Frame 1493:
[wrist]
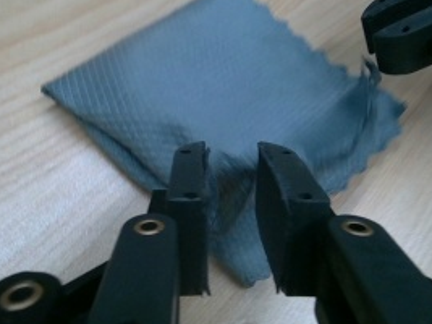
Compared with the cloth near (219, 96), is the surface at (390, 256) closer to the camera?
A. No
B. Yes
B
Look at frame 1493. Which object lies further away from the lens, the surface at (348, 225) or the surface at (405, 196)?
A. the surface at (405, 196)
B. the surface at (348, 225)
A
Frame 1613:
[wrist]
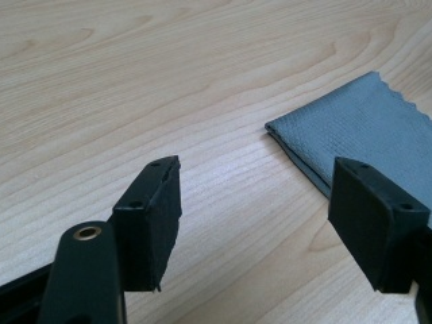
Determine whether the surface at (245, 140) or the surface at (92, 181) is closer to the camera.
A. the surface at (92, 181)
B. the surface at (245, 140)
A
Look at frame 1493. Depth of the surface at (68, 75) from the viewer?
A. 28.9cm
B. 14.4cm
B
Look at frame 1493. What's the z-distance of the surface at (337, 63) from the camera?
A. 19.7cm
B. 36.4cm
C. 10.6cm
A
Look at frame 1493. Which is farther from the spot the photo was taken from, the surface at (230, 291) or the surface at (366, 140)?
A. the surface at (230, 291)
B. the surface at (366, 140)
B
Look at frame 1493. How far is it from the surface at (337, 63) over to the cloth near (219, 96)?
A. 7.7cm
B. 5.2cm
A
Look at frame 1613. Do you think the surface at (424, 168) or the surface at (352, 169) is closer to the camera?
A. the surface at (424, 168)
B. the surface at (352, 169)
B
